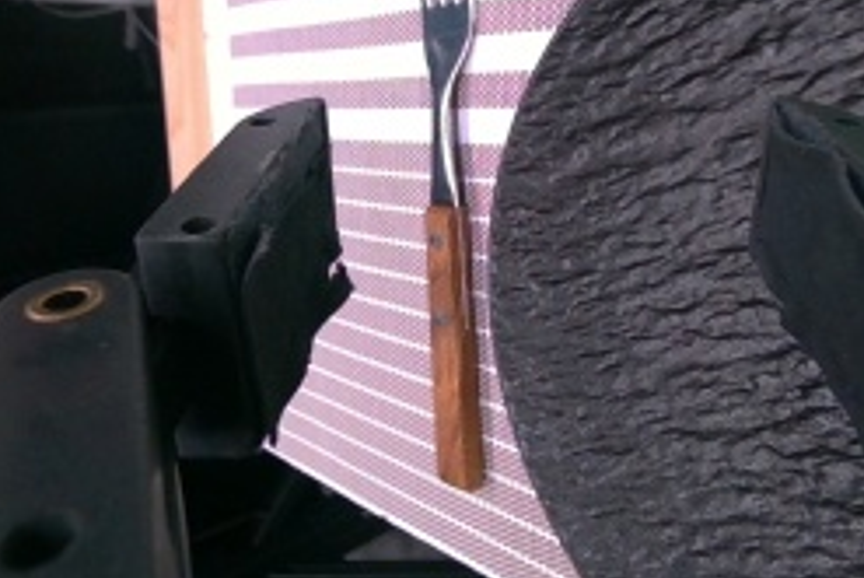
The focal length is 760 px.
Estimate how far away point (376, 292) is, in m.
0.297
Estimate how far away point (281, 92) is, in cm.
32.7
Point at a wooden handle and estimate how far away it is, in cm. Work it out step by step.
Pixel: (452, 320)
Endpoints: (445, 207), (462, 487)
Size in pixels = sqrt((462 - 445)^2 + (487 - 207)^2) = 281 px
Physical size: about 9.7 cm
Distance = focal length * physical size / size in pixels = 760 * 9.7 / 281 = 26.2 cm
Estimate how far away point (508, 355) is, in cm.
21.9
